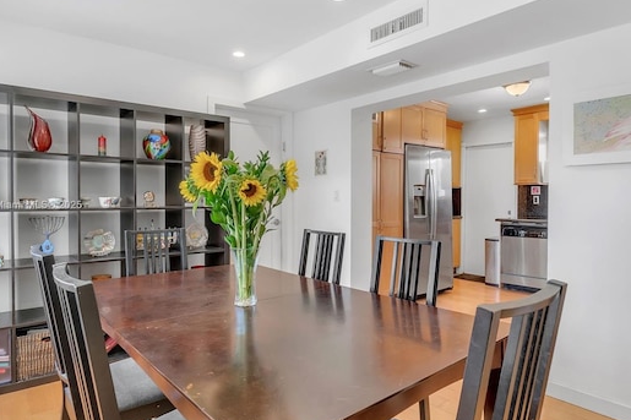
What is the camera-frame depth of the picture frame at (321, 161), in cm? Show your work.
Edges: (320, 150), (320, 175)
Physical size across the view ≈ 26.8 cm
Apparent size = 175 - 150 = 25 px
Focal length ≈ 390 px
Depth = focal length × physical size / apparent size = 390 × 26.8 / 25 = 418.1 cm
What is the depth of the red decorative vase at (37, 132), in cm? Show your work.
Edges: (32, 110), (35, 151)
Physical size across the view ≈ 29.6 cm
Apparent size = √((35 - 32)² + (151 - 110)²) = 41 px
Depth = focal length × physical size / apparent size = 390 × 29.6 / 41 = 281.6 cm
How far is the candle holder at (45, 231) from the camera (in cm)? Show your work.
Edges: (46, 214), (46, 254)
Physical size across the view ≈ 30.5 cm
Apparent size = 254 - 214 = 40 px
Depth = focal length × physical size / apparent size = 390 × 30.5 / 40 = 297.4 cm
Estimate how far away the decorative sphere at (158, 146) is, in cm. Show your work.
Edges: (156, 129), (156, 160)
Physical size across the view ≈ 26.0 cm
Apparent size = 160 - 129 = 31 px
Depth = focal length × physical size / apparent size = 390 × 26.0 / 31 = 327.1 cm
